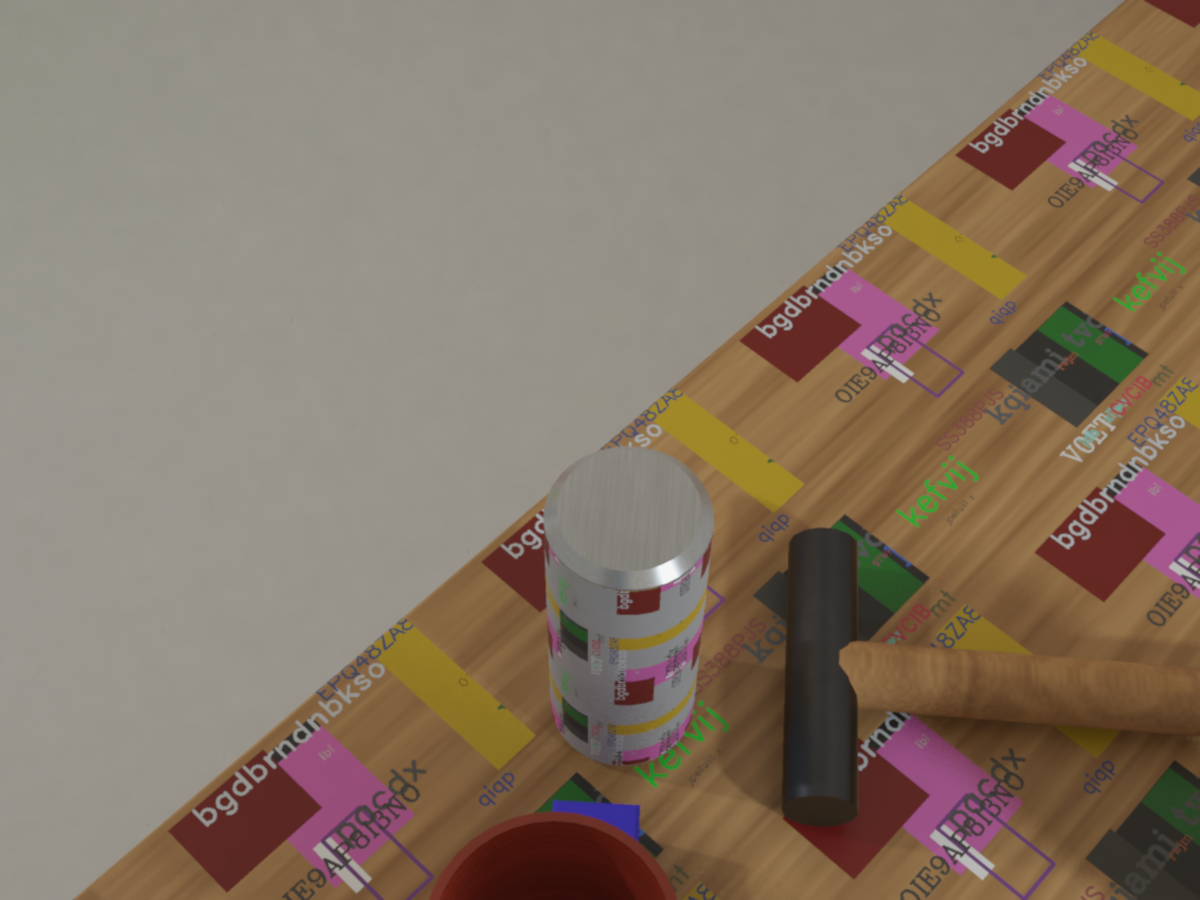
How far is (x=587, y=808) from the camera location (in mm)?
581

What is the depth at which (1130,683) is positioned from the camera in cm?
61.4

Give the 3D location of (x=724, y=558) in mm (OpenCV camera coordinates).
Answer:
(49, 43, 673)

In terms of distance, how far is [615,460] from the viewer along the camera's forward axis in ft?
1.762

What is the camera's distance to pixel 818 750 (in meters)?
0.597

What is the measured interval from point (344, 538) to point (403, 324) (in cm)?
27.7

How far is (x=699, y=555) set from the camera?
20.52 inches

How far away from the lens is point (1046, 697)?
2.014ft

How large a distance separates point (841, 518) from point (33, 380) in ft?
4.332

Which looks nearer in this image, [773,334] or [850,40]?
[773,334]

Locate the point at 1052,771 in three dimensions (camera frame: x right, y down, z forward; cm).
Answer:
(16.5, 11.7, 62.2)

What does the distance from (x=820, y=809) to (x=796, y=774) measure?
15 millimetres

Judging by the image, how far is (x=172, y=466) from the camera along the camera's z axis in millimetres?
1739

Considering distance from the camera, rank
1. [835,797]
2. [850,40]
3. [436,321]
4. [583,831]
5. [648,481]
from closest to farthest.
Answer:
[583,831] < [648,481] < [835,797] < [436,321] < [850,40]

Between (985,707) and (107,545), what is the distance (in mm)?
1238

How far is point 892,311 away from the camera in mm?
747

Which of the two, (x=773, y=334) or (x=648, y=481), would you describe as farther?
(x=773, y=334)
